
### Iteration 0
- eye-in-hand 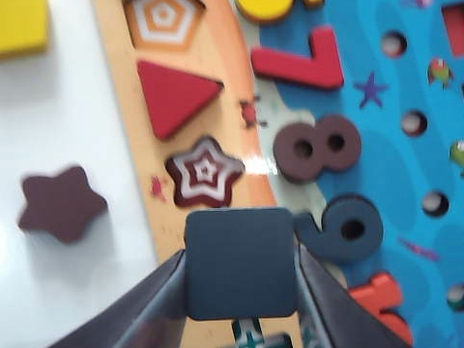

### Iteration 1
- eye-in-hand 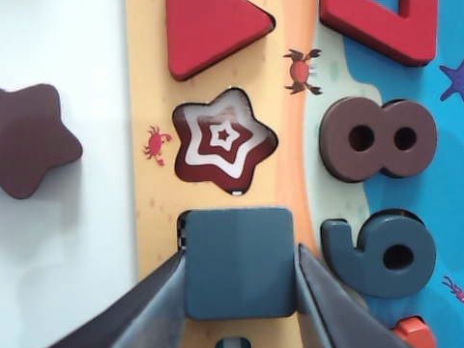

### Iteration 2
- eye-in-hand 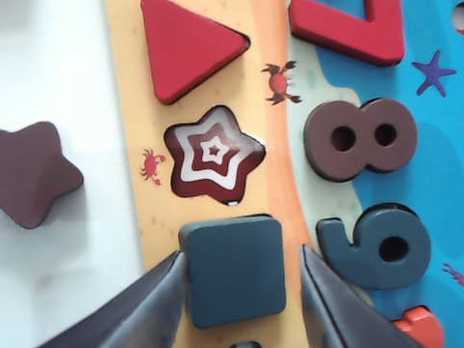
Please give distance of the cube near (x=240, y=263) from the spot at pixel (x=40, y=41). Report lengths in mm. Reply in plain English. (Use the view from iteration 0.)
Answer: Approximately 131 mm.
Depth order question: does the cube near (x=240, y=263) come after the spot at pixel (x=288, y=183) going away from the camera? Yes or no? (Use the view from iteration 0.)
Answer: no
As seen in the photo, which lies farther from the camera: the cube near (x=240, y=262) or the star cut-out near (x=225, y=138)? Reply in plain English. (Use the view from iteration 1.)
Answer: Farther: the star cut-out
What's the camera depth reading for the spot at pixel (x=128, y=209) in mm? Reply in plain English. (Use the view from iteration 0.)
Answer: 199 mm or so.
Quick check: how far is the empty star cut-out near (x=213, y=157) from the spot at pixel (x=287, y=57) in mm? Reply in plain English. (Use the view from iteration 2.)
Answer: Roughly 43 mm in a straight line.
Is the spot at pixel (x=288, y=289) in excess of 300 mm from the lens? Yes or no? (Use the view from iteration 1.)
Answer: no
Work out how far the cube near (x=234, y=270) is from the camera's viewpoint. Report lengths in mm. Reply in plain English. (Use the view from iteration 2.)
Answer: It's 146 mm away.
